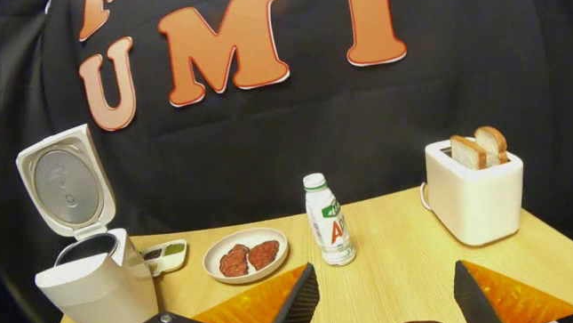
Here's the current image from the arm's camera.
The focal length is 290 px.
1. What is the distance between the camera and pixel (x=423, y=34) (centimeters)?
67.2 centimeters
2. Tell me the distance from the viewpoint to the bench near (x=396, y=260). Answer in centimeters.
44.7 centimeters
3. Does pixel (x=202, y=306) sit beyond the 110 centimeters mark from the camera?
no
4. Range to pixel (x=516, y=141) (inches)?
28.3 inches
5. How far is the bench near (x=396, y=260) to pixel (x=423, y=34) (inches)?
27.0 inches
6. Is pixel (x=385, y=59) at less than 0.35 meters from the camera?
no
